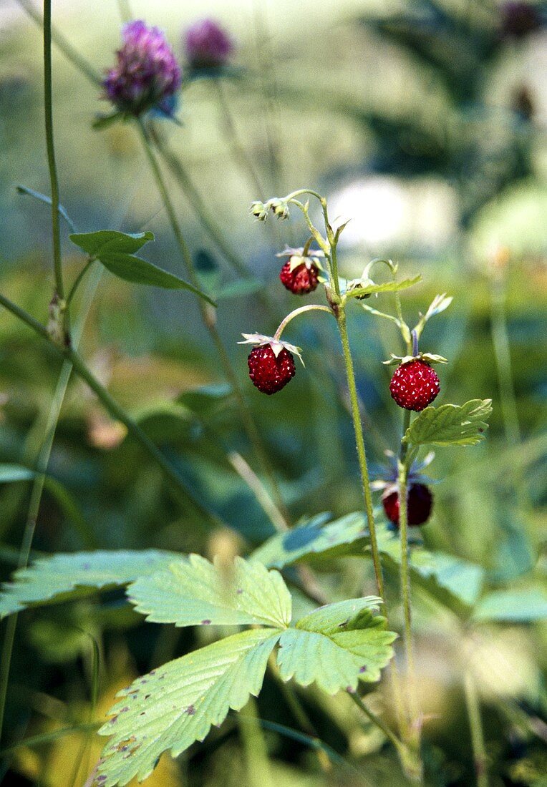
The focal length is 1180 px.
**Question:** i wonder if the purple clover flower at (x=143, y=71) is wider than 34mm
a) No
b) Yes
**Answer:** a) No

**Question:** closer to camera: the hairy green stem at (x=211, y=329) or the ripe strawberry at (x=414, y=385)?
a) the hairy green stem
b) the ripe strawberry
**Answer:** b) the ripe strawberry

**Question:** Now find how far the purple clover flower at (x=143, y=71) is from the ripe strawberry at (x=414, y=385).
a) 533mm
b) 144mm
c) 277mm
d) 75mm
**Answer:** b) 144mm

